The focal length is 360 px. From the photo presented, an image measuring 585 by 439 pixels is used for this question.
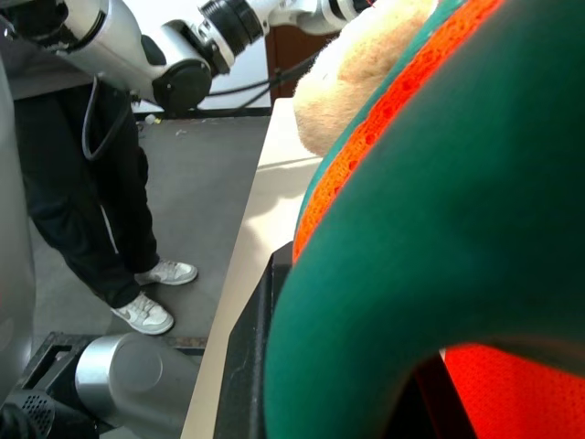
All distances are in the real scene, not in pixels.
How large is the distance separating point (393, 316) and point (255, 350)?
3.0 centimetres

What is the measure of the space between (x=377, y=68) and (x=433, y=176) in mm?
44

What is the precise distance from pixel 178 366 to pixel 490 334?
419mm

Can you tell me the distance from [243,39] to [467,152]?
1.145 feet

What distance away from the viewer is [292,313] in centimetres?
6.4

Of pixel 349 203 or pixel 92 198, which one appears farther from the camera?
pixel 92 198

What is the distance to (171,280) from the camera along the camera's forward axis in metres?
1.184

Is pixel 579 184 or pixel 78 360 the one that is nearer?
pixel 579 184

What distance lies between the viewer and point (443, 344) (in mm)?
61

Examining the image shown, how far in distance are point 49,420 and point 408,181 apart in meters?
0.331

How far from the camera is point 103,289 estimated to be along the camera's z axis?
1.015m

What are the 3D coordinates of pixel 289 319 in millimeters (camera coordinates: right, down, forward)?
(0, 18, 65)

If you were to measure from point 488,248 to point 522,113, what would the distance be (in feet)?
0.064

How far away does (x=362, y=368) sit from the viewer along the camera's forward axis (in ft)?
0.190

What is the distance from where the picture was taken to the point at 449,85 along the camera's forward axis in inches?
2.07

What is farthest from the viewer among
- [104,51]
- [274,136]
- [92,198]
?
[92,198]

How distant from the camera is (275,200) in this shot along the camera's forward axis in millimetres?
437

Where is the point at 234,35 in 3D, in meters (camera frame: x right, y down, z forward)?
(-0.051, -0.176, 0.343)

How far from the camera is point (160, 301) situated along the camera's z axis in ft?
3.762

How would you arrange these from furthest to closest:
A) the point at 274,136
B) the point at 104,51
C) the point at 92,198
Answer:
the point at 92,198
the point at 274,136
the point at 104,51

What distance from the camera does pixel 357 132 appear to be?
0.216 feet

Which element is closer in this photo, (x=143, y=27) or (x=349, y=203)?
(x=349, y=203)

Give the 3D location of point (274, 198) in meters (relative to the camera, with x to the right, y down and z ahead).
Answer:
(-0.016, -0.026, 0.442)
